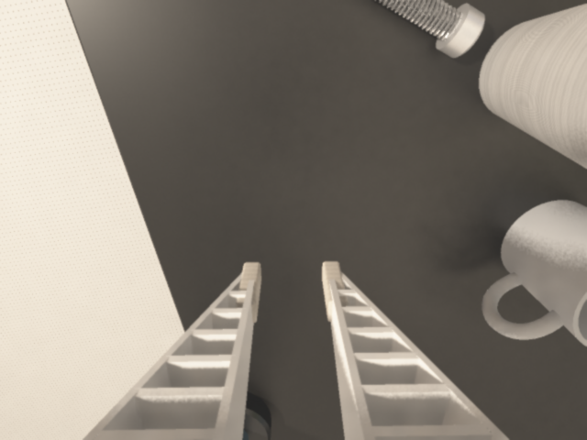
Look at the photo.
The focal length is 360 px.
<question>The bolt at (443, 22) — depth? Give it in metres.</question>
<answer>I'd say 0.193 m.</answer>
<question>Measure how far the mug at (545, 270) and the surface at (515, 383) are from each other. Give it in metres.</question>
<answer>Estimated: 0.175 m.</answer>
<question>distance from camera to the mug at (545, 270)? Give it in metres.</question>
<answer>About 0.232 m.</answer>
<question>Find the distance between the surface at (350, 154) and the camera. Give it in metres.</question>
<answer>Around 0.241 m.</answer>
<question>Find the depth of the surface at (118, 119). Give it in metres.</question>
<answer>Close to 0.225 m.</answer>
<question>For my depth test, please say which of the surface at (98, 206) and the surface at (215, 58) is the farther object.</question>
<answer>That's the surface at (98, 206).</answer>
<question>Determine whether the surface at (515, 383) is positioned farther from the camera than the surface at (282, 214). Answer yes or no.</question>
<answer>yes</answer>
